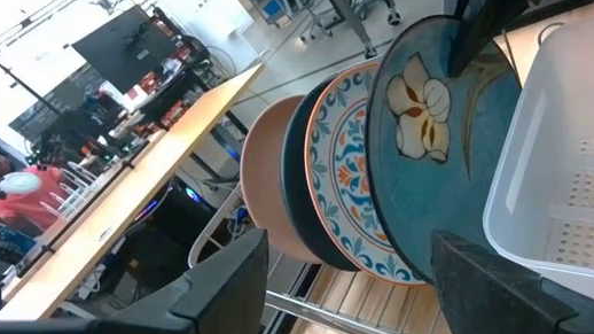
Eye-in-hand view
Camera-wise, the cream flower at pixel column 439, row 141 or point column 51, row 270, which is closer?
A. the cream flower at pixel column 439, row 141
B. point column 51, row 270
A.
is the camera less than 140 mm away from the dark teal plate at pixel column 296, row 187
A. Yes
B. No
B.
Distance of the white ornamented plate at pixel column 342, row 164 from camera < 100 mm?
A. No
B. Yes
A.
Is the white perforated basket at pixel column 588, row 164 nearer the camera than the salmon-pink plate at pixel column 262, row 176 is?
A. No
B. Yes
B.
What's the depth to point column 259, row 138?
A. 391 mm
B. 636 mm
A.
Point column 151, row 290 closer than 3000 mm to the lens?
A. Yes
B. No
A.
